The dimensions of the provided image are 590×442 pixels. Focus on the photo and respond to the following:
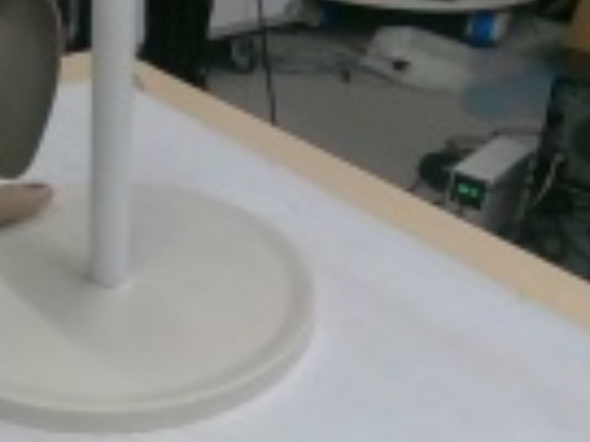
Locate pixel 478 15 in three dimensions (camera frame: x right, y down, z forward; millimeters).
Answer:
(538, -609, 2961)

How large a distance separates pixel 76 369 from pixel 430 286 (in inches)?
7.85

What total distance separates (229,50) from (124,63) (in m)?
2.377

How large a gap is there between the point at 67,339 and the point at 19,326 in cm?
2.5

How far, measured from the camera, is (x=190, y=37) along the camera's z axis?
1.607m

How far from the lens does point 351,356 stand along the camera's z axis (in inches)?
17.87

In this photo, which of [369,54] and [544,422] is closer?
[544,422]

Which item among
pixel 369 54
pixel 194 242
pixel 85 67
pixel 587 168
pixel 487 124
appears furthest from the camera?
pixel 369 54

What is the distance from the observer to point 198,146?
2.127 ft

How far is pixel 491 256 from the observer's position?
22.70 inches

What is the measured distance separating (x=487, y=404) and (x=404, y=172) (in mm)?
1814

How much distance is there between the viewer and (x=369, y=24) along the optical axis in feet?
10.084

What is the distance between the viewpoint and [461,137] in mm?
2400

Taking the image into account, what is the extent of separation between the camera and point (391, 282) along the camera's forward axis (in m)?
0.516

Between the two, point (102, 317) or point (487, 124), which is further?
point (487, 124)

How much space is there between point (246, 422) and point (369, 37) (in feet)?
8.857

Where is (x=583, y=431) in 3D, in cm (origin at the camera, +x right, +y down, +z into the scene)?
(12.4, 9.1, 42.1)

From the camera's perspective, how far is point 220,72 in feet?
8.771

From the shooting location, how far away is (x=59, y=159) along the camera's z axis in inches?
24.29

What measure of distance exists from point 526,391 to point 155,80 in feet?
1.474

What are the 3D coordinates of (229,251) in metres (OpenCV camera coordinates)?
(-0.036, 0.017, 0.505)

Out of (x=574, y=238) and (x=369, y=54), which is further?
(x=369, y=54)

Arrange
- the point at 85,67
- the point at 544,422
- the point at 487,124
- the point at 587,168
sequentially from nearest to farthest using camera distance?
the point at 544,422, the point at 85,67, the point at 587,168, the point at 487,124
